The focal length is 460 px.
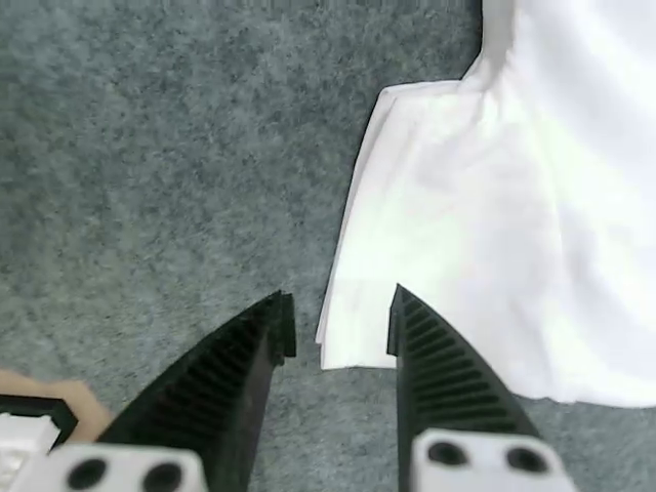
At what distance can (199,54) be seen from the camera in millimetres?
156

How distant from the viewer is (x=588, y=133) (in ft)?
0.57

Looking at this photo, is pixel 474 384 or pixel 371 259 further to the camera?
pixel 371 259

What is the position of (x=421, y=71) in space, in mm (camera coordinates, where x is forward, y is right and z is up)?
(165, 35, 60)

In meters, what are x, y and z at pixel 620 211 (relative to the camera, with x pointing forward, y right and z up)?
(0.184, 0.117, 0.011)

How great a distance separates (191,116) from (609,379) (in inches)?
7.92

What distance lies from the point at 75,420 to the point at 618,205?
23.8 cm

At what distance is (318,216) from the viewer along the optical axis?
17.9 centimetres

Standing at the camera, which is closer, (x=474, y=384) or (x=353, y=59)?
(x=474, y=384)

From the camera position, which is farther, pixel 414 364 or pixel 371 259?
pixel 371 259

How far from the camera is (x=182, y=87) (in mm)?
159

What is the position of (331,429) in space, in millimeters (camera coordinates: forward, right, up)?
(214, 4, -87)

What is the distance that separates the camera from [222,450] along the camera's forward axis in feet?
0.26

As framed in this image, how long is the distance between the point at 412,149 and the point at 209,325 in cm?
10.6

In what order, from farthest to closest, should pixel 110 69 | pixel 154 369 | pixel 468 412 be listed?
pixel 154 369
pixel 110 69
pixel 468 412

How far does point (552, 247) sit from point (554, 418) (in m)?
0.10

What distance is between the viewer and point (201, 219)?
0.572 ft

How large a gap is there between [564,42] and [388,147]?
6.7cm

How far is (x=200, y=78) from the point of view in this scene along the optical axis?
0.16m

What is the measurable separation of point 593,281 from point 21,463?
9.41 inches

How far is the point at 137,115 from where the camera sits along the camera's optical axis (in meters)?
0.16

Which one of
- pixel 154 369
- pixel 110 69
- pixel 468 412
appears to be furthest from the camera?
pixel 154 369

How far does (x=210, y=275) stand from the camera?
182 millimetres
